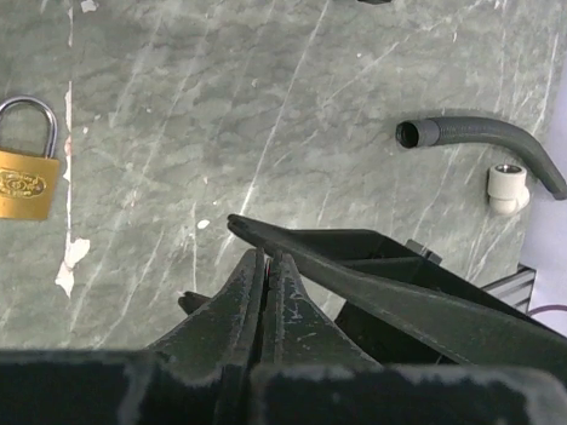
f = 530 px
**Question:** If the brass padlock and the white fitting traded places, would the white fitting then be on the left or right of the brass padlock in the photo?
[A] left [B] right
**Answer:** [A] left

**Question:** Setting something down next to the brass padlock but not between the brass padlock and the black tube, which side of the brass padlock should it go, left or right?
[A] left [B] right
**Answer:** [A] left

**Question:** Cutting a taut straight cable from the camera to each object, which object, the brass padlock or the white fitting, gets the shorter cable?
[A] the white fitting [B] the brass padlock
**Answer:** [B] the brass padlock

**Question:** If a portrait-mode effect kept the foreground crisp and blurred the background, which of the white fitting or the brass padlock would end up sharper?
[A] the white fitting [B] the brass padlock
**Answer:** [B] the brass padlock

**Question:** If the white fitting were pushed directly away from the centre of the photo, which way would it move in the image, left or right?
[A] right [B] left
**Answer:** [A] right

